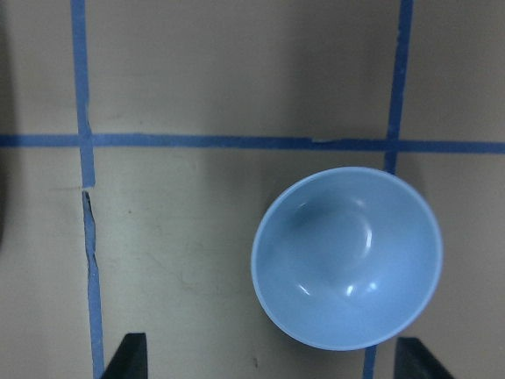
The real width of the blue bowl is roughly 135mm.
